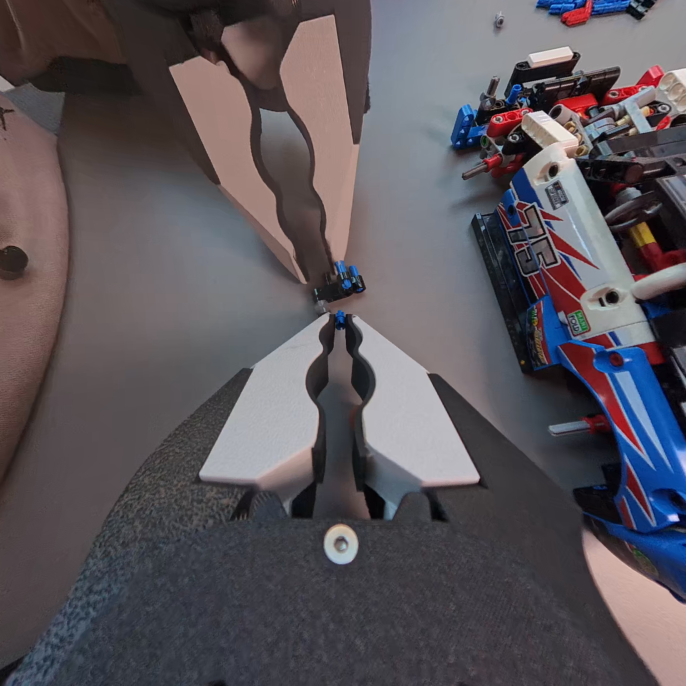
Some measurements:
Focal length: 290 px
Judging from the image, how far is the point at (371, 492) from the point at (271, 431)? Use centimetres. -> ~9.1 cm
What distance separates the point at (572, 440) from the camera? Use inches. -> ~5.6 in
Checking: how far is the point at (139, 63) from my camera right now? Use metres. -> ~0.109 m
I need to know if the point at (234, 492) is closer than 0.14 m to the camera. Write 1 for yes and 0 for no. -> 1
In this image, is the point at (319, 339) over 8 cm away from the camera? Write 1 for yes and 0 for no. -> 1
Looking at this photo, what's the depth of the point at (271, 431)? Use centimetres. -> ~7.4 cm
